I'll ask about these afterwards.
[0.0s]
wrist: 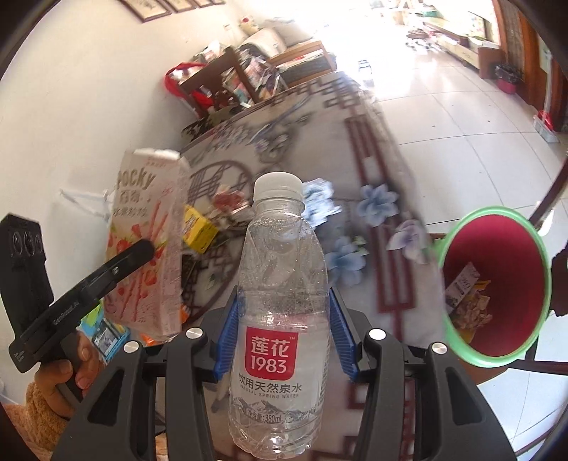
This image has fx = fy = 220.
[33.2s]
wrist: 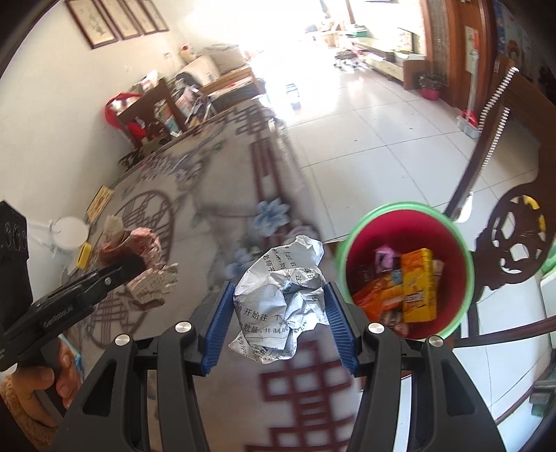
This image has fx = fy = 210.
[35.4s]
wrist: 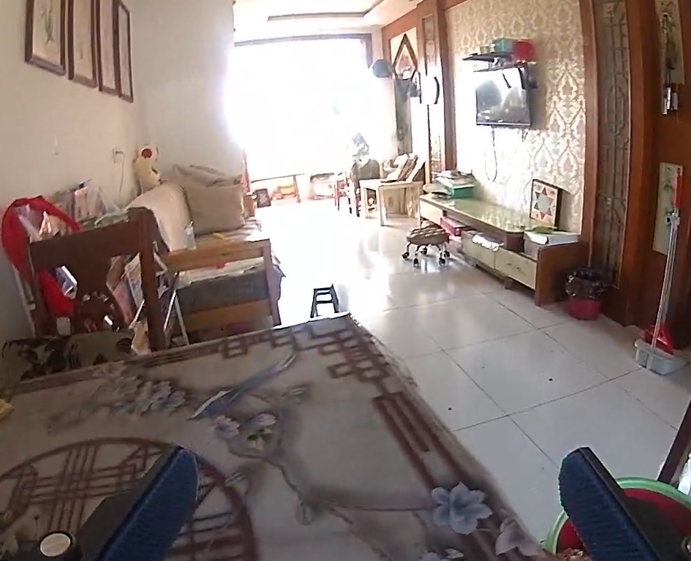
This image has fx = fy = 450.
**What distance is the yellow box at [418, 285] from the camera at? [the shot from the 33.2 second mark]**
31.1 cm

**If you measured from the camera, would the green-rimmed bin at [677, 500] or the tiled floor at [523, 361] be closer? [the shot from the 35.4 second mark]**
The green-rimmed bin

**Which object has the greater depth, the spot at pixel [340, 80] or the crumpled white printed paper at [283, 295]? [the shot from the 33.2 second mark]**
The spot at pixel [340, 80]

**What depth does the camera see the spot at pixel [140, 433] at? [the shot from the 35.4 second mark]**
53.1 cm

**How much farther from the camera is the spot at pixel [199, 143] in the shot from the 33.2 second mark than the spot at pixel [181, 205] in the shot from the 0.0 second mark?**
36.3 cm

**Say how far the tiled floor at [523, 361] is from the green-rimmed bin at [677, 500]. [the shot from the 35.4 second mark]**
165.2 cm

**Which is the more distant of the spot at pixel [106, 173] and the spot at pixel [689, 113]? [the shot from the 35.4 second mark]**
The spot at pixel [106, 173]

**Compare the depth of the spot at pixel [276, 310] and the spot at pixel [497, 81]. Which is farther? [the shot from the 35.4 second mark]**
The spot at pixel [497, 81]

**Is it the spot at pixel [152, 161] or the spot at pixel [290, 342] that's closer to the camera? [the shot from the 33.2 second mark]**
The spot at pixel [290, 342]

